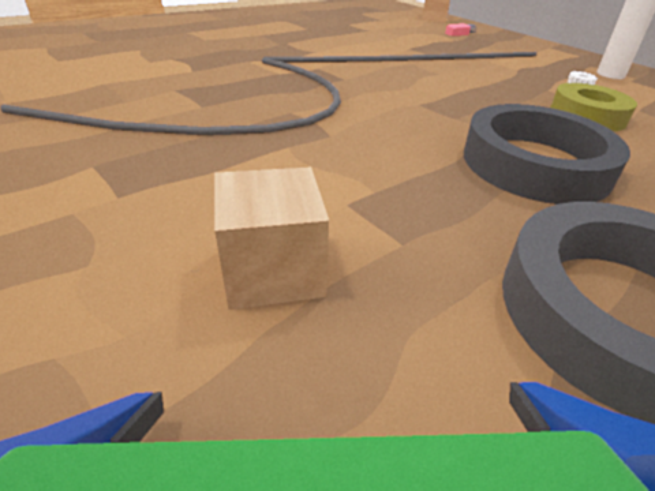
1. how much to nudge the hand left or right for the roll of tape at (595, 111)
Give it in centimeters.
Right 19.8 centimeters.
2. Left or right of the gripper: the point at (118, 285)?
Left.
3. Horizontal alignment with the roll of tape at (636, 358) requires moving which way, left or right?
Right.
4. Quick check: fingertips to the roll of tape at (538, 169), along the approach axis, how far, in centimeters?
Approximately 13.5 centimeters.
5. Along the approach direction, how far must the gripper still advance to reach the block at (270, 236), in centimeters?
Approximately 3.7 centimeters.
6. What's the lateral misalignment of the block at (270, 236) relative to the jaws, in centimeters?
Left 2.6 centimeters.
